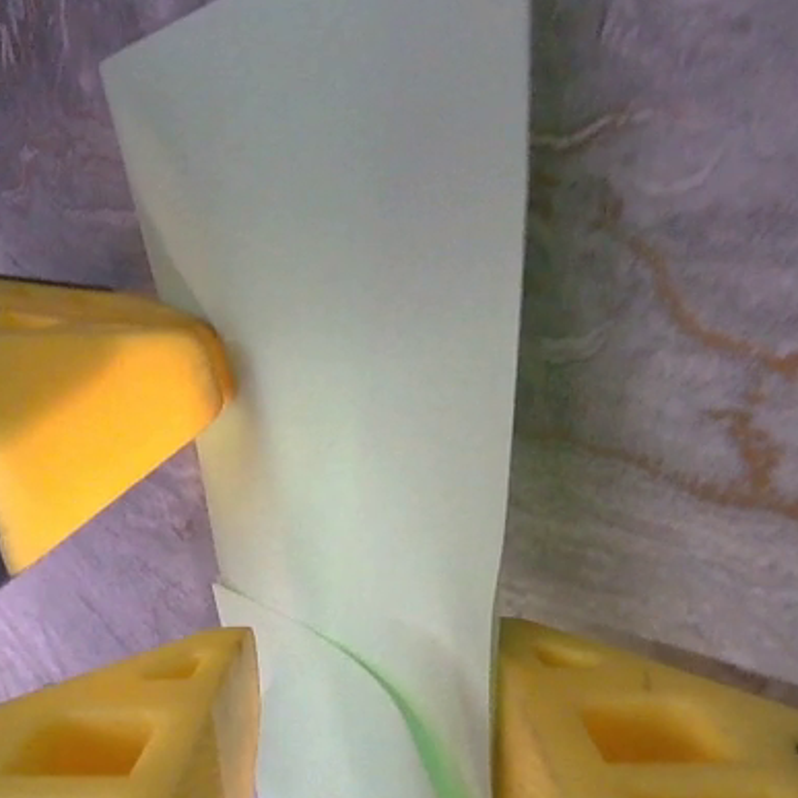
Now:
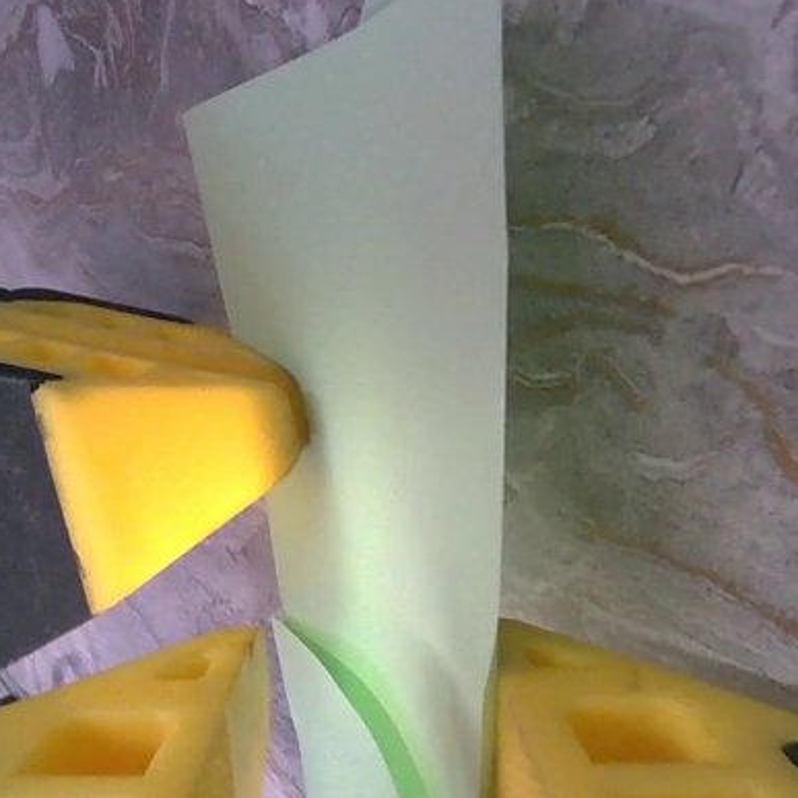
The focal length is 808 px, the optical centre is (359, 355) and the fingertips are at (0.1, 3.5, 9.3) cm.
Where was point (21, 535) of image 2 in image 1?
out of view
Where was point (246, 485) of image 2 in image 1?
[167, 434]
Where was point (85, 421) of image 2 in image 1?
out of view
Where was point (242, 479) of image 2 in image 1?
[162, 428]
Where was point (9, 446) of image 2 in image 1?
out of view
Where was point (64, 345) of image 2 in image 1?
out of view
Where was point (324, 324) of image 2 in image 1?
[249, 268]
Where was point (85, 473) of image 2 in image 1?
out of view
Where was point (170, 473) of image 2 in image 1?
[82, 420]
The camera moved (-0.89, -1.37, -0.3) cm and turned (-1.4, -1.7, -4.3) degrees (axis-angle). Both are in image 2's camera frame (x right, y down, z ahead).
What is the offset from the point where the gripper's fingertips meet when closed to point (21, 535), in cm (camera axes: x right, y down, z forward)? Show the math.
In image 1: out of view, so can't triangulate
Estimated depth ≈ 11.6 cm
Right of the camera = (x - centre x) × depth / focal length = (21 - 359) × 11.6 / 808 = -4.9 cm
Down from the camera = (y - centre y) × depth / focal length = (535 - 355) × 11.6 / 808 = 2.6 cm
From the fingertips = (right, down, depth) - fingertips = (-4.9, 2.6, 11.6) - (0.1, 3.5, 9.3) = (-5.0, -0.9, 2.3) cm
Would closing now pinch that exact spot? no
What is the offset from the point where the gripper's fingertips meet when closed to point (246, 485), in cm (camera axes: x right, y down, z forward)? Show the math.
In image 1: (167, 434)
Lens distortion: small
Without the rotation = (167, 434) rotated by (1.4, 1.7, 4.3) degrees = (188, 400)
Parallax in y = 400 - 485 = -85 px
Pixels from centre = 400 - 355 = 45 px
Depth = (focal length × move down - pixels from centre × move ahead) / parallax = (808 × (-1.37) - 45 × (-0.3)) / (-85) = (-1106.96 - (-13.5)) / (-85) = -1093.46 / (-85) = 12.9 cm
Right of the camera = (x - centre x) × depth / focal length = (246 - 359) × 12.9 / 808 = -1.8 cm
Down from the camera = (y - centre y) × depth / focal length = (485 - 355) × 12.9 / 808 = 2.1 cm
From the fingertips = (right, down, depth) - fingertips = (-1.8, 2.1, 12.9) - (0.1, 3.5, 9.3) = (-1.9, -1.4, 3.6) cm
Would closing now pinch that exact spot? no
